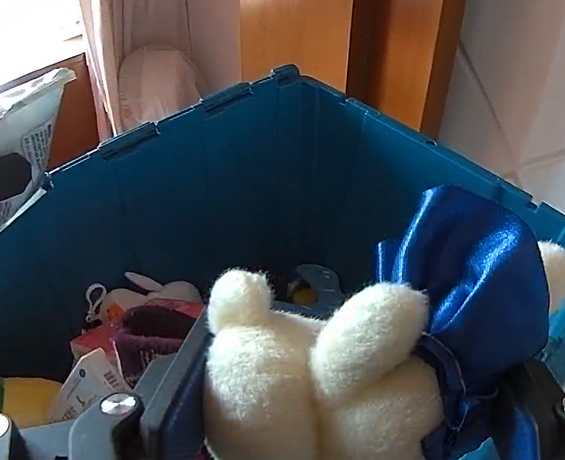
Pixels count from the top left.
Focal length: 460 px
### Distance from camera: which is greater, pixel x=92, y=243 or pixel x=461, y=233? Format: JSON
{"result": "pixel x=92, y=243"}

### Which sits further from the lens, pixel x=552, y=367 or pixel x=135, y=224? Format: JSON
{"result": "pixel x=135, y=224"}

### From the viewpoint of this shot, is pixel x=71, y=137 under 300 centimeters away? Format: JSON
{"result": true}

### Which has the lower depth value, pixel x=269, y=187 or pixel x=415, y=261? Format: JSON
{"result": "pixel x=415, y=261"}

